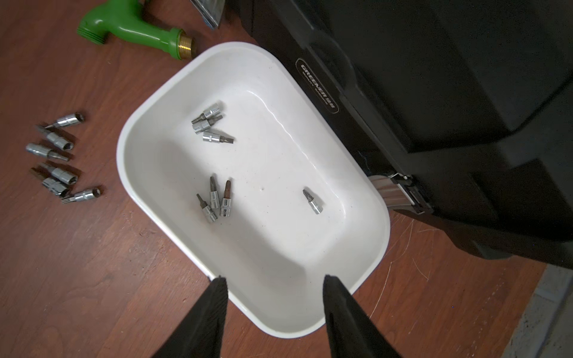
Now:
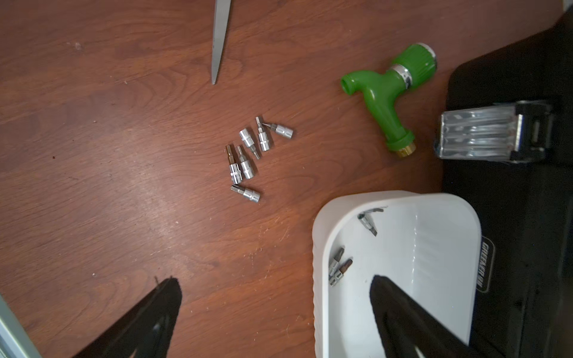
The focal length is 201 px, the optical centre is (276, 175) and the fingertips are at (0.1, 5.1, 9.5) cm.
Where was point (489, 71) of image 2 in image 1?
out of view
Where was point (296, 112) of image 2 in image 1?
[73, 95]
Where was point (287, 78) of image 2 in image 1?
[40, 75]
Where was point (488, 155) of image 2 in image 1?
out of view
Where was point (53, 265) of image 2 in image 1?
out of view
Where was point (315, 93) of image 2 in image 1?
[77, 66]
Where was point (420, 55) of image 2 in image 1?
out of view
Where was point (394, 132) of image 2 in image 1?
[162, 41]
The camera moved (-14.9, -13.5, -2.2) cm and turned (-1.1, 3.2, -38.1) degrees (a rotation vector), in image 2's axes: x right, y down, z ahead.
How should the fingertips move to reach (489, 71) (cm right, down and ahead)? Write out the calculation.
In image 1: out of view, so can't triangulate
Estimated depth ~ 18.8 cm
Right of the camera ~ 20.0 cm
Down from the camera ~ -9.1 cm
Offset = (right, down, depth) - fingertips = (20.0, -9.1, 18.8) - (0.1, 5.1, 9.5) = (19.9, -14.2, 9.3) cm
If I closed now, would that point be between the fingertips? no
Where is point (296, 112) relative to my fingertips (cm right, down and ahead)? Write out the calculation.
In image 1: (73, 95)
Lens distortion: small
Without the rotation = (73, 95) rotated by (1.1, -3.2, 38.1) degrees = (149, -33)
Disparity in x = 149 - 296 = -147 px
Pixels from centre = 149 - 276 = -127 px
Depth = (focal length * move right - pixels from centre * move ahead) / disparity = (201 * (-14.9) - (-127) * (-2.2)) / (-147) = (-2994.9 - 279.4) / (-147) = -3274.3 / (-147) = 22.3 cm
Right of the camera ~ 2.2 cm
Down from the camera ~ -6.6 cm
Offset = (right, down, depth) - fingertips = (2.2, -6.6, 22.3) - (0.1, 5.1, 9.5) = (2.1, -11.7, 12.8) cm
If I closed now, would that point be between the fingertips? no
